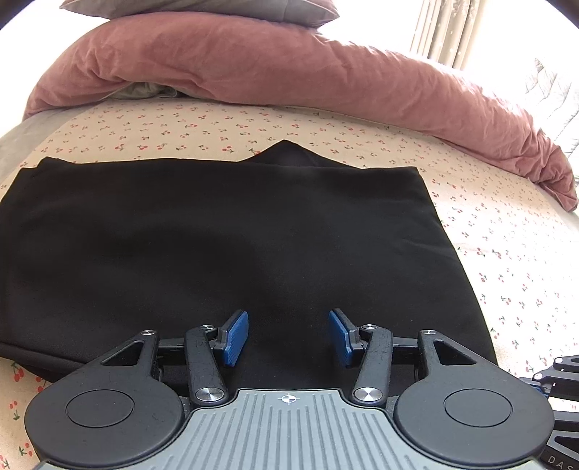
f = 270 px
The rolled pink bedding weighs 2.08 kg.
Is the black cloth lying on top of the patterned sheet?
Yes
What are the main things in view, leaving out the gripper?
Black cloth, patterned sheet, rolled pink bedding, grey pillow
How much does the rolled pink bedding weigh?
The rolled pink bedding weighs 2.08 kg.
Are the camera and the spot at x=220, y=73 more than 20 centimeters apart?
Yes.
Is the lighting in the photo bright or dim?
Bright
